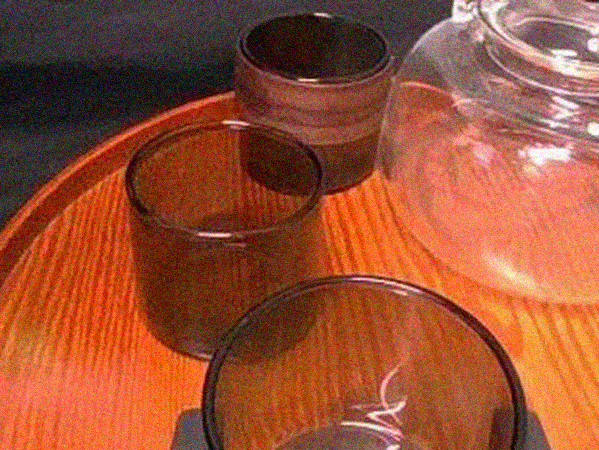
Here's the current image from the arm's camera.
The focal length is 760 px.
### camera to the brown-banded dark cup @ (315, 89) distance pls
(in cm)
30.6 centimetres

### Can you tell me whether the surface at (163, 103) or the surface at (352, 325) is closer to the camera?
The surface at (352, 325)

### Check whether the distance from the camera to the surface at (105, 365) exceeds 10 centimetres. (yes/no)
Yes

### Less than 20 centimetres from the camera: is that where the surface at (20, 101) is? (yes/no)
No

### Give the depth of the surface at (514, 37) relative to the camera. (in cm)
27.2 centimetres

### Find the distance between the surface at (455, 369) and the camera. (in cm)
18.7 centimetres

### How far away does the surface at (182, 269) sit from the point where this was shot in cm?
24.1 centimetres

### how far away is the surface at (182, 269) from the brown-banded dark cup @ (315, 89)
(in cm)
10.4 centimetres

